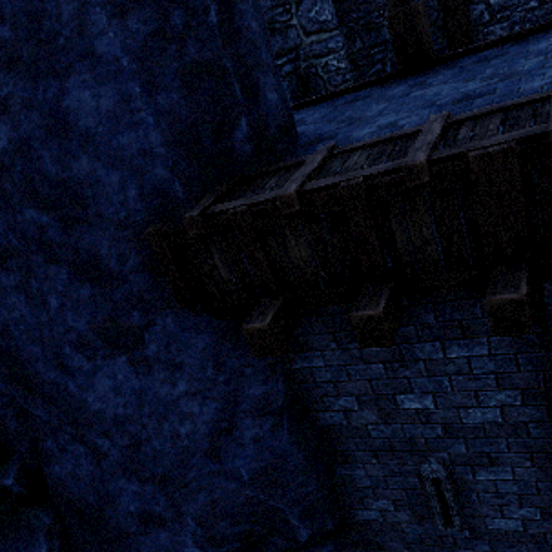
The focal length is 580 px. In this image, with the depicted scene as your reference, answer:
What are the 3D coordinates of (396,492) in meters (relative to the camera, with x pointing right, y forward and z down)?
(1.31, 6.08, 2.38)

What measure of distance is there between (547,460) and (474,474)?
0.71 meters

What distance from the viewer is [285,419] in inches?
228

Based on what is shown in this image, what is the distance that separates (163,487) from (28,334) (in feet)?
6.97

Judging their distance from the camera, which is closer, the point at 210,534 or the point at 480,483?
the point at 480,483

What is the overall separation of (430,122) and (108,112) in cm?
290

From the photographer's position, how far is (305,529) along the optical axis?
6.33 m

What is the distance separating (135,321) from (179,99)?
2.13m

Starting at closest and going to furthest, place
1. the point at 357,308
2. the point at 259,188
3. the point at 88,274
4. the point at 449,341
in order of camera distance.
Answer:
1. the point at 357,308
2. the point at 449,341
3. the point at 259,188
4. the point at 88,274

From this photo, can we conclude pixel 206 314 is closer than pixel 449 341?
No

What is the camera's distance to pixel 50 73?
5.74 m

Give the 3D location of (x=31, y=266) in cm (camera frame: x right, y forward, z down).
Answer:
(-243, 587, -5)

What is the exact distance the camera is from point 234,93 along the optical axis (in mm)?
5929

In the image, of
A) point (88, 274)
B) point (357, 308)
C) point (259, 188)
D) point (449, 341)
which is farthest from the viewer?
point (88, 274)

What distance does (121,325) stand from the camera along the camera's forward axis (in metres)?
5.80

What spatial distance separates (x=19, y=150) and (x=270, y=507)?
14.5ft

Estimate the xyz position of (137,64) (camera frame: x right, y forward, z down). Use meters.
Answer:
(-1.27, 5.70, -1.87)

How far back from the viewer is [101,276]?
5.79m

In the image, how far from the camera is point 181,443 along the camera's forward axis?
5813 mm

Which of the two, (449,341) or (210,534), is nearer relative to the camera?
(449,341)

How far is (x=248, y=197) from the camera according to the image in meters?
5.13

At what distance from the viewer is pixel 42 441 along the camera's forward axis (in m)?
6.14

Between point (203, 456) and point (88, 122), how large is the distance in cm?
341
